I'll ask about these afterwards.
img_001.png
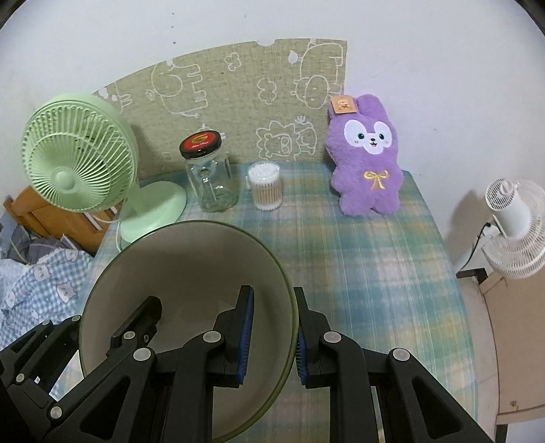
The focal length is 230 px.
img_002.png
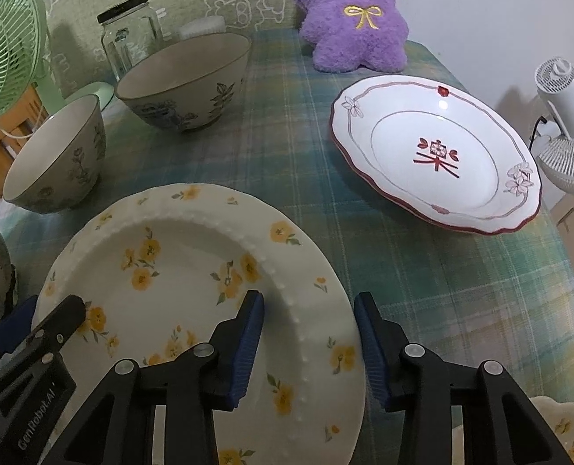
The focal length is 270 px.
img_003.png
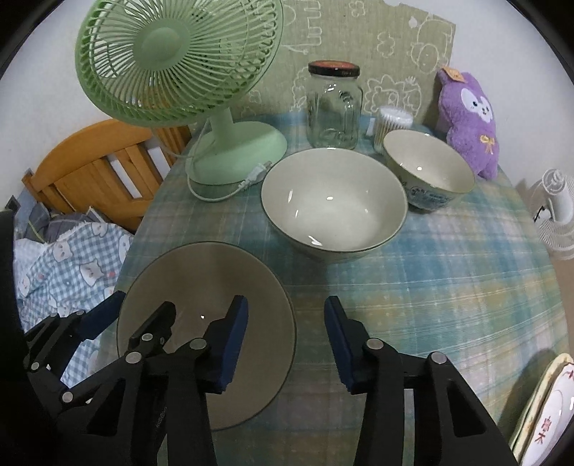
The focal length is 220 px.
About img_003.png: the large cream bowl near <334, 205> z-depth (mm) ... 223
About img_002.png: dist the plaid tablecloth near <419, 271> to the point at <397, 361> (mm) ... 89
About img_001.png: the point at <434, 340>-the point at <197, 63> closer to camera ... point at <434, 340>
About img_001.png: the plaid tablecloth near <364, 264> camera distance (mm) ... 325
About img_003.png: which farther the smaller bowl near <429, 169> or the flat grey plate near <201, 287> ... smaller bowl
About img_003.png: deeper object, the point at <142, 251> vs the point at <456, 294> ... point at <142, 251>
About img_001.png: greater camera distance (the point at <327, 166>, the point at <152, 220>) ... point at <327, 166>
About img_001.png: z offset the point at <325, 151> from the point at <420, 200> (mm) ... 71
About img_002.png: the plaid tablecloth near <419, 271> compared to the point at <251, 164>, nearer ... plaid tablecloth near <419, 271>
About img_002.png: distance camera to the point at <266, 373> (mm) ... 113
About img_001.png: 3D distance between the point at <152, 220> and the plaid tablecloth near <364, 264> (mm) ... 393
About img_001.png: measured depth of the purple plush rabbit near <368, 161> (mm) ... 340
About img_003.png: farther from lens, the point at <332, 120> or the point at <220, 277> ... point at <332, 120>
